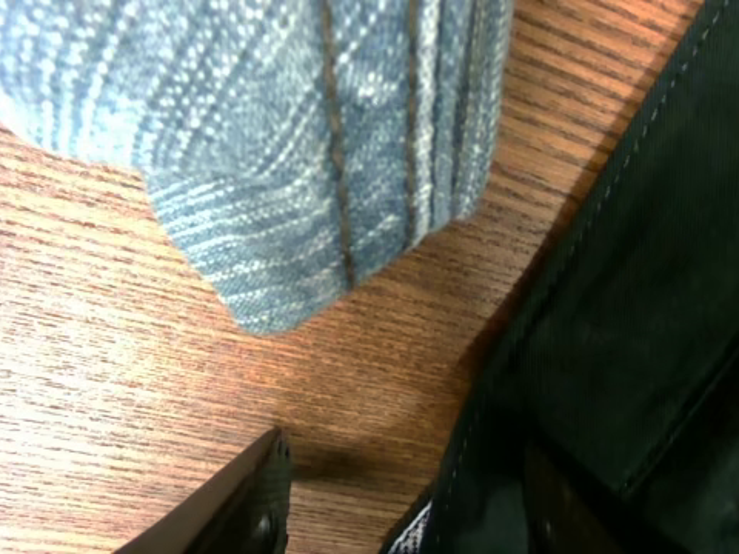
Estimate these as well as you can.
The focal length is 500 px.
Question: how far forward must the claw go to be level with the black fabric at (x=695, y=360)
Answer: 12 mm

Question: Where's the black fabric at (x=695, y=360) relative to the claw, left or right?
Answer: right

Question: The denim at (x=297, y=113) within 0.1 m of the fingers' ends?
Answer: yes

